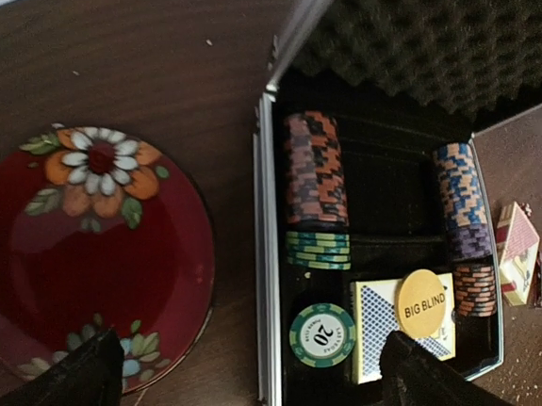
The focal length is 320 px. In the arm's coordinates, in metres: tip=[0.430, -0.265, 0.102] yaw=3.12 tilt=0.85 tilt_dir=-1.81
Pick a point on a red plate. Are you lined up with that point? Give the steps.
Red plate: pixel (88, 238)
Going straight down, the gripper lands at: (215, 337)
Offset right in the picture ≈ -0.078 m
Offset up in the picture ≈ 0.051 m
Picture right, in the arm's axes = (cos(yaw), sin(yaw)) = (cos(3.12), sin(3.12)) = (-1.000, 0.022)
Picture up, in the arm's axes = (-sin(yaw), cos(yaw)) = (-0.022, -1.000)
Move = offset right × picture right + offset up × picture up = -0.078 × (-1.000, 0.022) + 0.051 × (-0.022, -1.000) = (0.077, -0.053) m
Target = tip + move = (0.430, -0.265) + (0.077, -0.053) = (0.507, -0.318) m
Distance to move = √(0.077² + (-0.053)²) = 0.093 m
Lined up (within 0.02 m)? 0.093 ≥ 0.02, so no
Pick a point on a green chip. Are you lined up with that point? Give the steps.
Green chip: pixel (322, 331)
Going straight down, the gripper lands at: (215, 337)
Offset right in the picture ≈ 0.060 m
Offset up in the picture ≈ 0.003 m
Picture right, in the arm's axes = (cos(yaw), sin(yaw)) = (cos(3.12), sin(3.12)) = (-1.000, 0.022)
Picture up, in the arm's axes = (-sin(yaw), cos(yaw)) = (-0.022, -1.000)
Move = offset right × picture right + offset up × picture up = 0.060 × (-1.000, 0.022) + 0.003 × (-0.022, -1.000) = (-0.060, -0.002) m
Target = tip + move = (0.430, -0.265) + (-0.060, -0.002) = (0.370, -0.267) m
Distance to move = √((-0.060)² + (-0.002)²) = 0.060 m
Lined up (within 0.02 m)? 0.060 ≥ 0.02, so no
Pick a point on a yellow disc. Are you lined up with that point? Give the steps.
Yellow disc: pixel (421, 302)
Going straight down, the gripper lands at: (215, 337)
Offset right in the picture ≈ 0.132 m
Offset up in the picture ≈ 0.015 m
Picture right, in the arm's axes = (cos(yaw), sin(yaw)) = (cos(3.12), sin(3.12)) = (-1.000, 0.022)
Picture up, in the arm's axes = (-sin(yaw), cos(yaw)) = (-0.022, -1.000)
Move = offset right × picture right + offset up × picture up = 0.132 × (-1.000, 0.022) + 0.015 × (-0.022, -1.000) = (-0.132, -0.012) m
Target = tip + move = (0.430, -0.265) + (-0.132, -0.012) = (0.298, -0.277) m
Distance to move = √((-0.132)² + (-0.012)²) = 0.133 m
Lined up (within 0.02 m)? 0.133 ≥ 0.02, so no
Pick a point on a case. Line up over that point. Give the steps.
Case: pixel (389, 135)
Going straight down, the gripper lands at: (215, 337)
Offset right in the picture ≈ 0.119 m
Offset up in the picture ≈ 0.137 m
Picture right, in the arm's axes = (cos(yaw), sin(yaw)) = (cos(3.12), sin(3.12)) = (-1.000, 0.022)
Picture up, in the arm's axes = (-sin(yaw), cos(yaw)) = (-0.022, -1.000)
Move = offset right × picture right + offset up × picture up = 0.119 × (-1.000, 0.022) + 0.137 × (-0.022, -1.000) = (-0.122, -0.134) m
Target = tip + move = (0.430, -0.265) + (-0.122, -0.134) = (0.308, -0.399) m
Distance to move = √((-0.122)² + (-0.134)²) = 0.181 m
Lined up already (within 0.02 m)? 0.181 ≥ 0.02, so no
